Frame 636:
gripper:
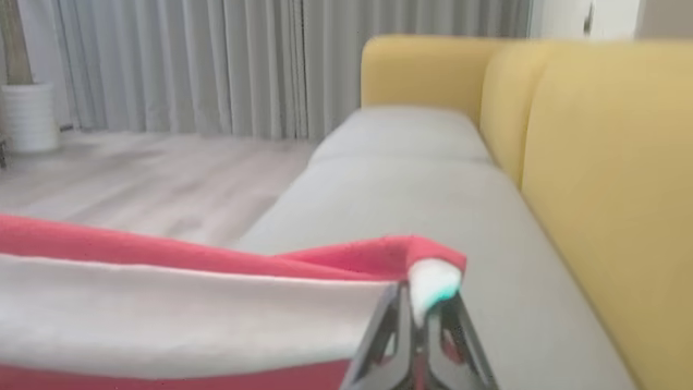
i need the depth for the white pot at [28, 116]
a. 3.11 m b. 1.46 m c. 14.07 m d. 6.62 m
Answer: a.
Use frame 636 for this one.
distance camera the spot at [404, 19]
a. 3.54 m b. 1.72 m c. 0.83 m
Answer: a.
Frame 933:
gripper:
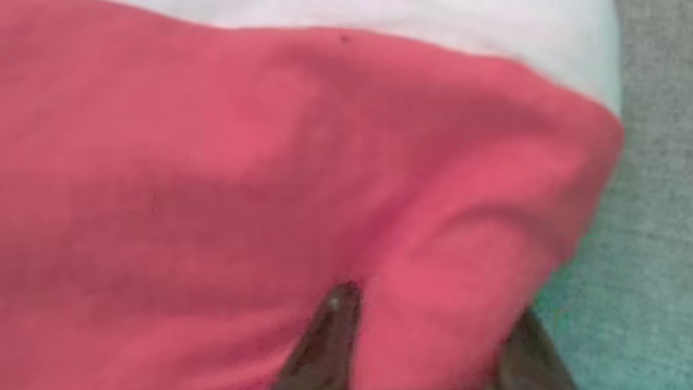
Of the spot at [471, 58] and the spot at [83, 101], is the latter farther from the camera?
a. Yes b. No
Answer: a.
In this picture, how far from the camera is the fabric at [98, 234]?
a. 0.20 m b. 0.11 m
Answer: b.
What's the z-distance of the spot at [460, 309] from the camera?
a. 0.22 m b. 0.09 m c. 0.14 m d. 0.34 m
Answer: b.
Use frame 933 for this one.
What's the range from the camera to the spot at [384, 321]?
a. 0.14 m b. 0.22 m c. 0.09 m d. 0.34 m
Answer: c.
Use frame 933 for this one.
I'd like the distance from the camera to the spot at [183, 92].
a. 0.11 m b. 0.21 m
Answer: a.
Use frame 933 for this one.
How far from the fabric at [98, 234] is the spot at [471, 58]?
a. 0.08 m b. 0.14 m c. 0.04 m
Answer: a.
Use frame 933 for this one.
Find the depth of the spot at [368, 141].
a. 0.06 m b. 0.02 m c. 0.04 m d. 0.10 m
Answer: d.
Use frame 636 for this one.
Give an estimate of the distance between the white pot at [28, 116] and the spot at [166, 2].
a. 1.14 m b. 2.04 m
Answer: a.
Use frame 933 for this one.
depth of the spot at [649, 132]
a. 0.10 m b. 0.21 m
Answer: a.
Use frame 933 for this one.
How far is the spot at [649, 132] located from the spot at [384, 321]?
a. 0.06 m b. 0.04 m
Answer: a.
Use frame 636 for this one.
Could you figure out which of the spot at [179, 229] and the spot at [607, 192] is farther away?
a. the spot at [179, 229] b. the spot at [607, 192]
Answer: a.
